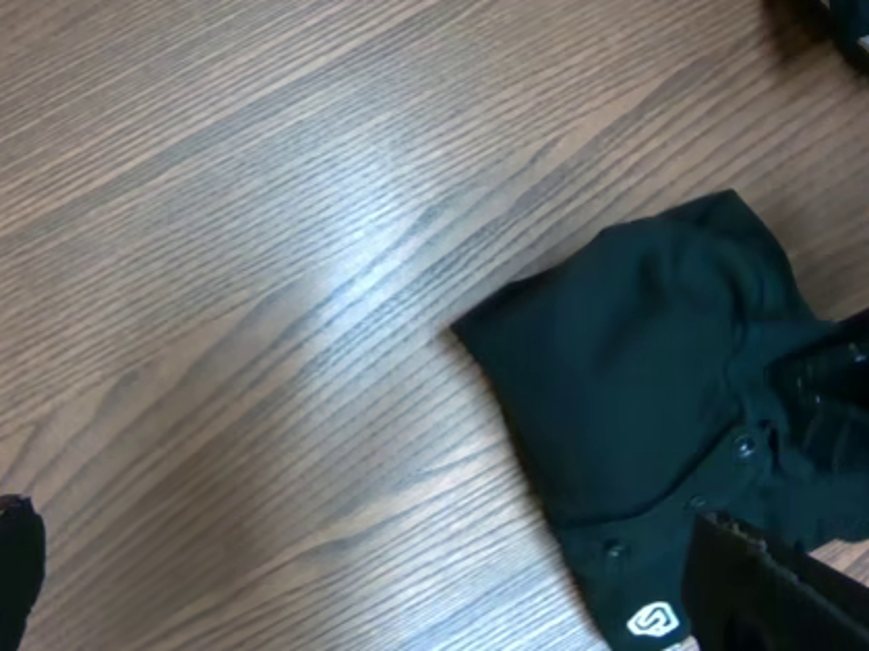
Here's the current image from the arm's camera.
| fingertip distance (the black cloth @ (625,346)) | 0.259 metres |
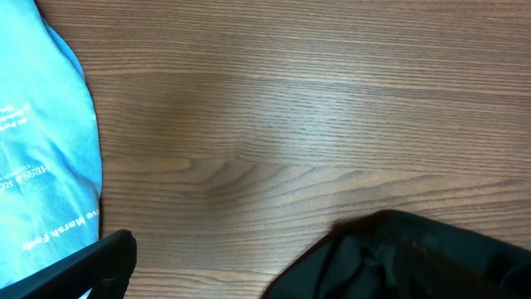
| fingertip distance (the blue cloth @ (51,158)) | 0.270 metres |
